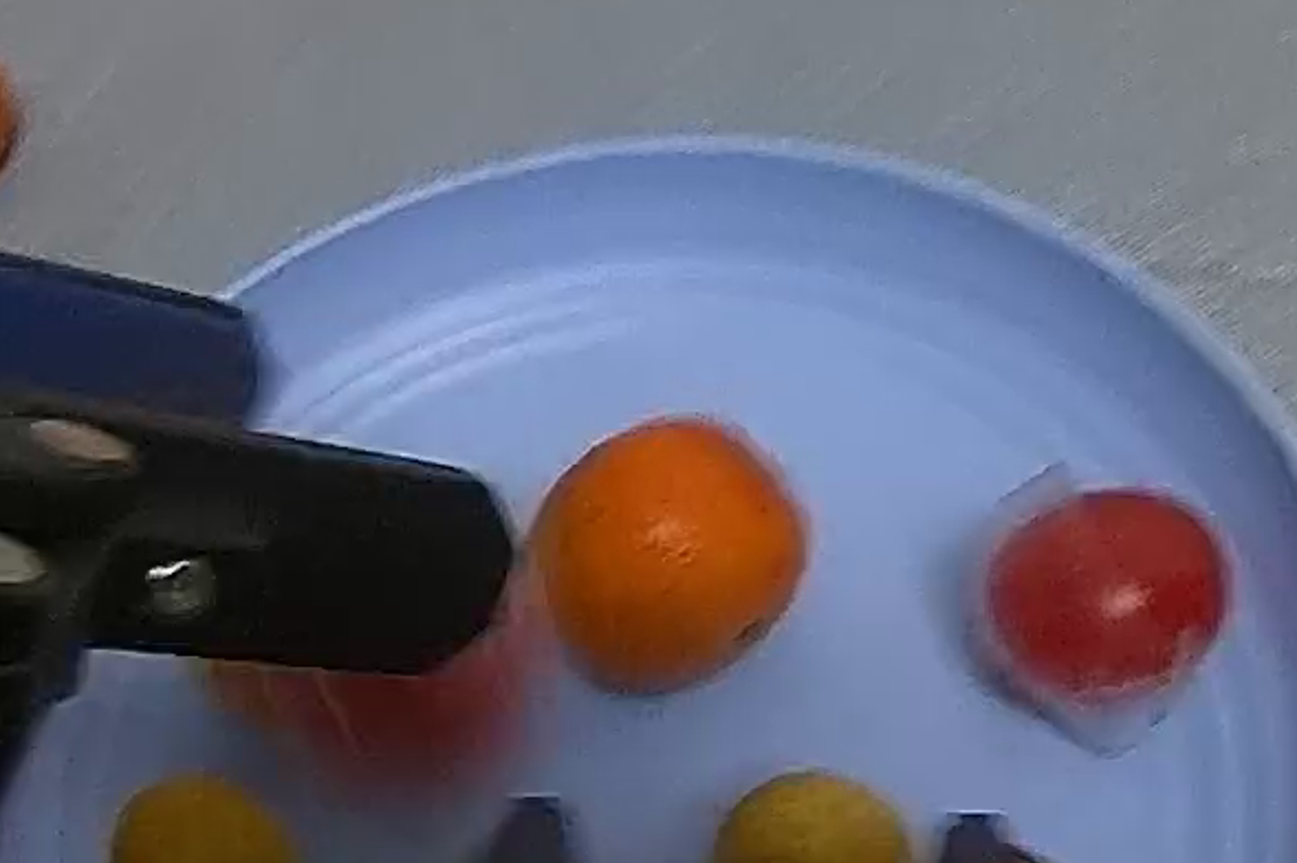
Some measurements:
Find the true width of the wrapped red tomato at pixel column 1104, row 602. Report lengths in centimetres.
Around 3.5 centimetres across.
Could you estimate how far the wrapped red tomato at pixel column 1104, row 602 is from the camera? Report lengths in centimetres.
Approximately 21.0 centimetres.
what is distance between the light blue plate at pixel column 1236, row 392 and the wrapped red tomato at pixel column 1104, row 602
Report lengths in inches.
roughly 1.5 inches
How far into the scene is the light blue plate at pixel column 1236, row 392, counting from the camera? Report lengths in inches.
About 8.8 inches.
